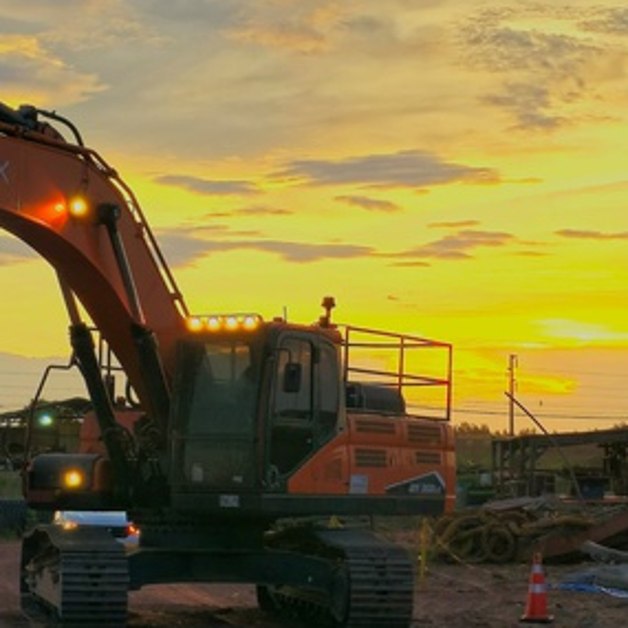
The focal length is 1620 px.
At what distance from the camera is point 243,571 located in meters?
16.8

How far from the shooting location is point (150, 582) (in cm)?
1651

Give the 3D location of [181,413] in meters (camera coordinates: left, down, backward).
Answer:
(1.37, 1.03, -16.69)

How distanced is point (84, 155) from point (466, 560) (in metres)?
15.5

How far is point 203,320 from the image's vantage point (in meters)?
16.8

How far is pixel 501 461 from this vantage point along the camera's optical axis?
168 ft

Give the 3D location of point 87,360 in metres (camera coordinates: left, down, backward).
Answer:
(2.39, 0.49, -17.02)

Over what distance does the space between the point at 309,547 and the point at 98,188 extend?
4.75 meters

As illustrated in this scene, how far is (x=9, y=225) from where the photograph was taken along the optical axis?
15.1 metres

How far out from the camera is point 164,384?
1672cm

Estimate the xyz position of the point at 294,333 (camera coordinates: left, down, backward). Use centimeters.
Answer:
(21, 21, -1676)

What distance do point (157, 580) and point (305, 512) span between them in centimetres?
167

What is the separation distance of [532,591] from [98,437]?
216 inches

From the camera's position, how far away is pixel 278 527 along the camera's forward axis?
731 inches

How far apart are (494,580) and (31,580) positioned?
1008 cm

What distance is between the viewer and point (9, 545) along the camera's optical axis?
36.2m

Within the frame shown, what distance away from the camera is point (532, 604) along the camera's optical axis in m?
19.3
